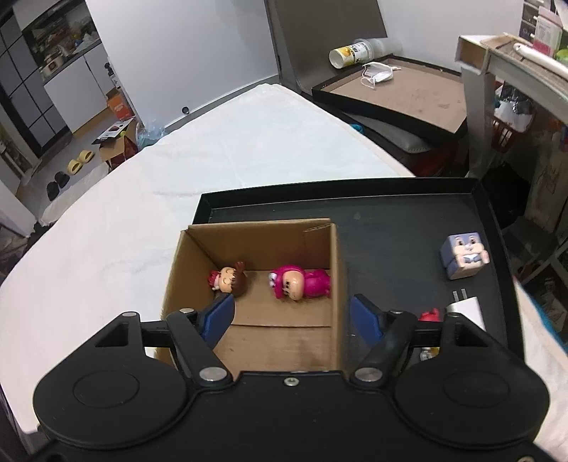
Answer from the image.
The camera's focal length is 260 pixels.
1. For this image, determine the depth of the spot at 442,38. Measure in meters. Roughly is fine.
Roughly 0.51 meters
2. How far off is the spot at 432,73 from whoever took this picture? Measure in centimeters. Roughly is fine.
Roughly 59 centimeters
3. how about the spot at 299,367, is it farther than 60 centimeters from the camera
No
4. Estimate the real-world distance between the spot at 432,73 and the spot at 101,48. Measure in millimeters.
Roughly 2423 millimeters
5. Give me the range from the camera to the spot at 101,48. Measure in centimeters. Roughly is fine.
Roughly 136 centimeters
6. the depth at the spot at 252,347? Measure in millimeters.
Roughly 259 millimeters
